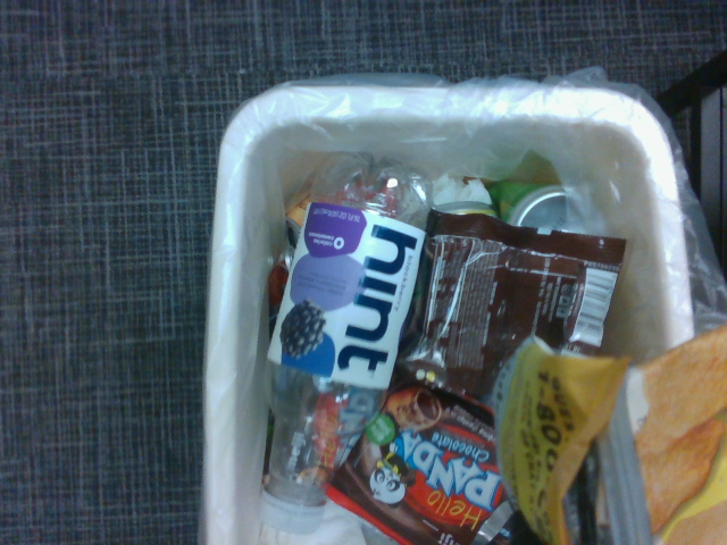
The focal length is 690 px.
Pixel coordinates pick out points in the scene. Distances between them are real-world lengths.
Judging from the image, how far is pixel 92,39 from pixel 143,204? 119 mm
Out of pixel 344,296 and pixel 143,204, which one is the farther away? pixel 143,204
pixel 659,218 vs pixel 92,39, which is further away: pixel 92,39
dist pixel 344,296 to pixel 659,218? 153 mm
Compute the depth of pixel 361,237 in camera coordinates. 329 mm
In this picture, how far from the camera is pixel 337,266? 328 mm
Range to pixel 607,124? 334 mm
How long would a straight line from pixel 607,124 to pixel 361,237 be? 130 mm
